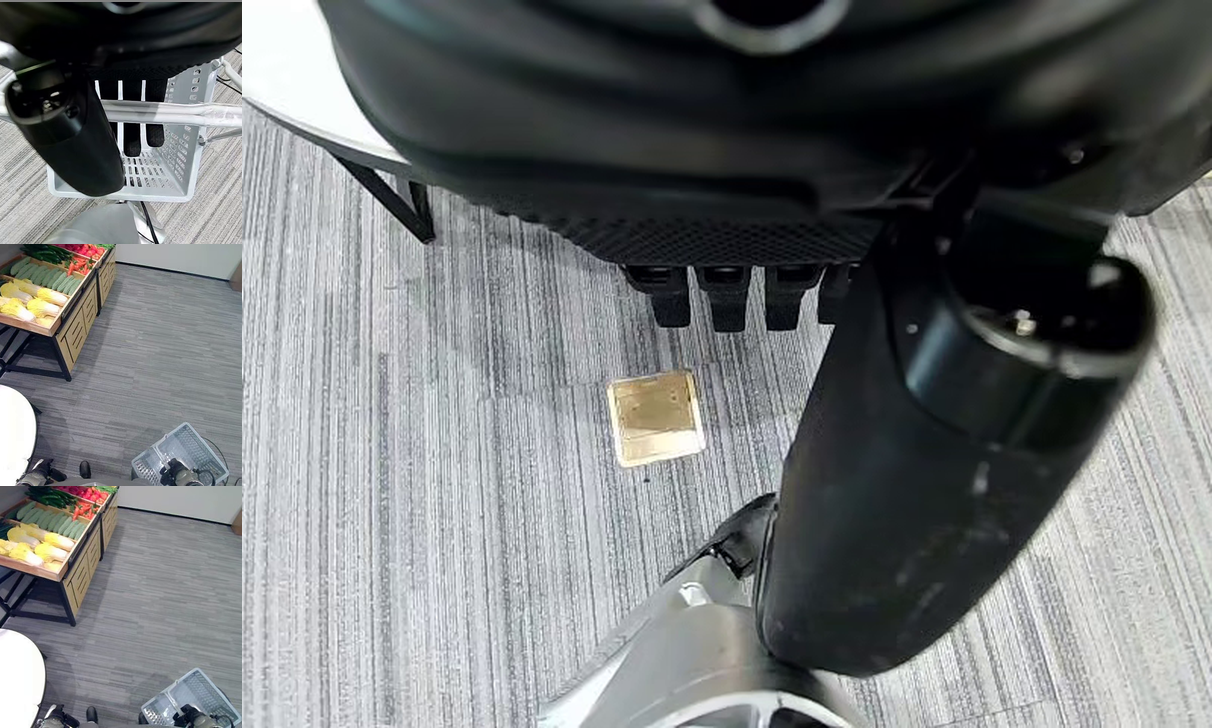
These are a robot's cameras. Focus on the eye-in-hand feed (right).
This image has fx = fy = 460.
distance camera pixel (347, 361)
Report lengths in mm. No need to be exact. Write numbers in words. -> six hundred twenty-five millimetres
Please report the distance between the lens and pixel (331, 453). Report lengths in mm. No need to be exact. Write numbers in words. -> five hundred ninety-three millimetres
Measure how far pixel (287, 520) and pixel (580, 517) are from each other. Report lengths in mm. No need to be exact. Write numbers in words. -> three hundred sixty-four millimetres
the depth at pixel (287, 520), in mm? No need to be exact. Write numbers in words. -> five hundred sixty-eight millimetres
Work out how far pixel (301, 478) is from pixel (615, 286). Report lengths in mm. No need to be exact. Write numbers in words. -> four hundred sixty-nine millimetres
Which is farther from the spot the photo was taken from, pixel (615, 286) or pixel (872, 691)? -> pixel (615, 286)
Tell me the distance from the viewpoint to pixel (580, 517). Report lengths in mm. No need to be exact. Write numbers in words. -> five hundred ninety millimetres
